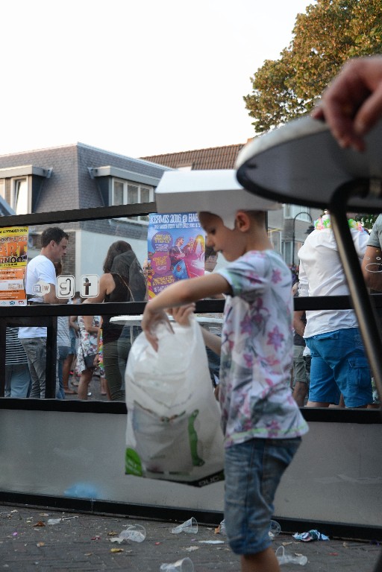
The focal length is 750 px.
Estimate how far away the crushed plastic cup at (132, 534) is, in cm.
445.7
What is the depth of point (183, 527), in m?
4.598
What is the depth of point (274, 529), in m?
4.414
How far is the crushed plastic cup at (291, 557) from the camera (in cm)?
396.5
